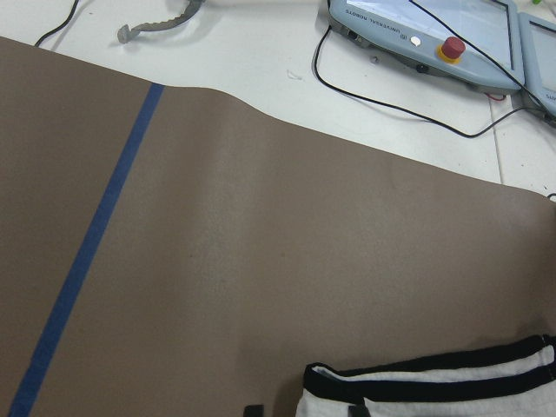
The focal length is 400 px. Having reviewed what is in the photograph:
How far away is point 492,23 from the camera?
641mm

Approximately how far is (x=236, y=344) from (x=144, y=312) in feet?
0.190

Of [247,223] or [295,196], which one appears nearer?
[247,223]

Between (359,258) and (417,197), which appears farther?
(417,197)

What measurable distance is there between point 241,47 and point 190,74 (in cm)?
8.5

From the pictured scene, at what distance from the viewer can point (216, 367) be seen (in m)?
0.235

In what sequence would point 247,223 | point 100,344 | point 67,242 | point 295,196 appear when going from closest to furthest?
point 100,344, point 67,242, point 247,223, point 295,196

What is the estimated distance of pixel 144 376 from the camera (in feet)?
0.735

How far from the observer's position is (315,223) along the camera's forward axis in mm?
297

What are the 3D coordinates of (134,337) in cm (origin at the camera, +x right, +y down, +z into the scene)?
(-8.3, 7.3, 23.2)

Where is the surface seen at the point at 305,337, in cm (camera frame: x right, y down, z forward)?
(1.7, 8.0, 25.6)

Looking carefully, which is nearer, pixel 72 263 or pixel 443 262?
pixel 72 263

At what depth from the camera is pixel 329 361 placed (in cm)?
25.3

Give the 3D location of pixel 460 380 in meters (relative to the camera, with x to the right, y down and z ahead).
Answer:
(0.119, 0.111, 0.264)

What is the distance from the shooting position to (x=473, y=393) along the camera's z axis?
26.3cm

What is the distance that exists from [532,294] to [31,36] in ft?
1.842

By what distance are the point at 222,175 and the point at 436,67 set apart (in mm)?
405

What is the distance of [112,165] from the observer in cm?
27.8

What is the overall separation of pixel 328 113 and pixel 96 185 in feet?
1.036

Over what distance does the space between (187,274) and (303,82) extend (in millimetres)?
346

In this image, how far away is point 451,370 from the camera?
266 mm

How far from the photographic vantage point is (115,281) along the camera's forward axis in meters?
0.243

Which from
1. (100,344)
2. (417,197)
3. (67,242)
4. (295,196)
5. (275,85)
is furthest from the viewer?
(275,85)
